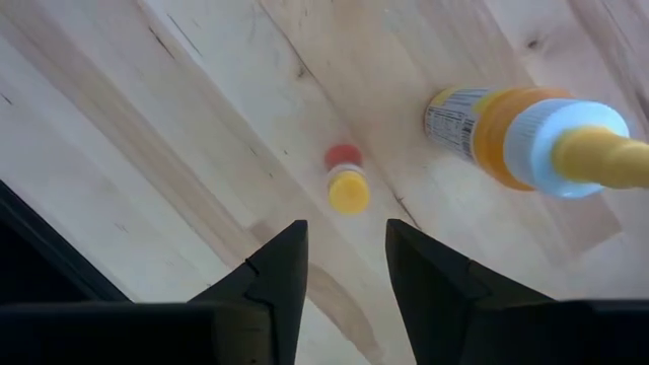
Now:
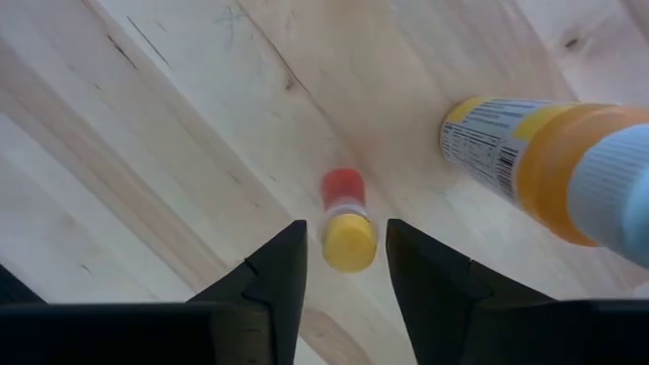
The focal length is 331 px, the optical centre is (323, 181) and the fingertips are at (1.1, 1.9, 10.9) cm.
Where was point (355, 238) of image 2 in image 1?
[354, 189]
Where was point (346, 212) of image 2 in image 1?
[346, 170]
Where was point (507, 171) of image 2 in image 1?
[467, 137]
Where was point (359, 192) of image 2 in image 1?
[357, 162]
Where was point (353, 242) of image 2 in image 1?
[352, 191]
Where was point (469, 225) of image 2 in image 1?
[448, 197]
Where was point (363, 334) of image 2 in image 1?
[356, 289]
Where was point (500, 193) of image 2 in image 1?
[464, 156]
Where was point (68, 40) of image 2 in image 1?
[116, 31]
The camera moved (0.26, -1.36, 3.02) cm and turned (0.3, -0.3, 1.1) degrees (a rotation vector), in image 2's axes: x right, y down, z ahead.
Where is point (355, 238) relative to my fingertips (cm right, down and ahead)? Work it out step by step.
Match in image 1: (354, 189)
Lens distortion: small
Corrected for the turn = (354, 189) rotated by (-0.3, 0.3, -1.1) degrees = (356, 190)
Shift in y = 190 - 238 = -48 px
Pixels from centre = 190 - 181 = 9 px
Depth = (focal length * move down - pixels from centre * move ahead) / shift = (331 * (-1.36) - 9 * 3.02) / (-48) = (-450.16 - 27.18) / (-48) = -477.34 / (-48) = 9.9 cm
Right of the camera = (x - centre x) * depth / focal length = (355 - 323) * 9.9 / 331 = 1.0 cm
Down from the camera = (y - centre y) * depth / focal length = (238 - 181) * 9.9 / 331 = 1.7 cm
From the fingertips = (right, down, depth) - fingertips = (1.0, 1.7, 9.9) - (1.1, 1.9, 10.9) = (-0.1, -0.2, -1.0) cm
Between the fingers? yes
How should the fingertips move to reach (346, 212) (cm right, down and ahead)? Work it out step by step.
Match in image 1: (346, 170)
Lens distortion: small
Corrected for the turn = (346, 170) rotated by (-0.3, 0.3, -1.1) degrees = (348, 171)
Shift in y = 171 - 212 = -41 px
Pixels from centre = 171 - 181 = -10 px
Depth = (focal length * move down - pixels from centre * move ahead) / shift = (331 * (-1.36) - (-10) * 3.02) / (-41) = (-450.16 - (-30.2)) / (-41) = -419.96 / (-41) = 10.2 cm
Right of the camera = (x - centre x) * depth / focal length = (346 - 323) * 10.2 / 331 = 0.7 cm
Down from the camera = (y - centre y) * depth / focal length = (212 - 181) * 10.2 / 331 = 1.0 cm
From the fingertips = (right, down, depth) - fingertips = (0.7, 1.0, 10.2) - (1.1, 1.9, 10.9) = (-0.4, -0.9, -0.7) cm
Between the fingers? maybe
